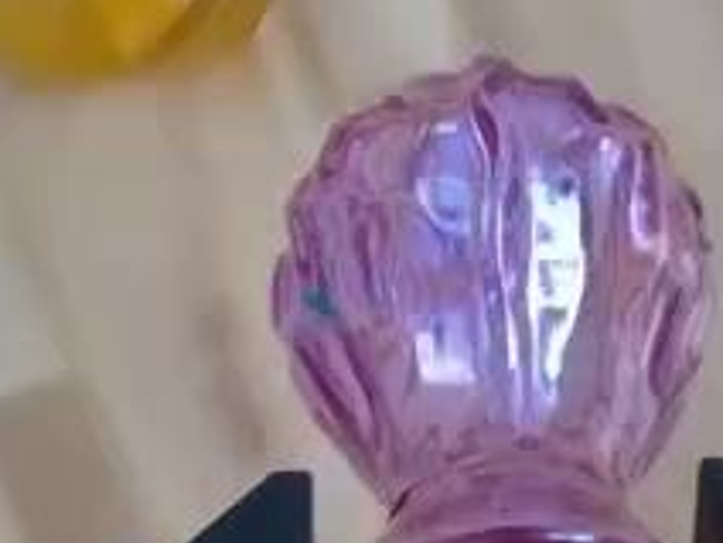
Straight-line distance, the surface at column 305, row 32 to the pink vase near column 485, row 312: 8 in.
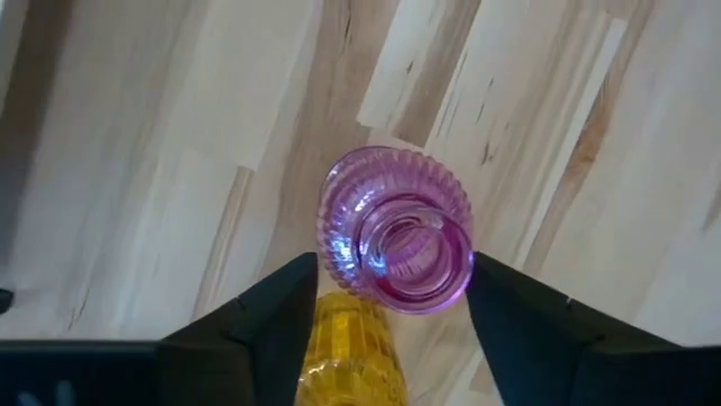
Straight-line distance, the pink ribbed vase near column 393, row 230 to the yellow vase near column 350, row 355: 3 in.
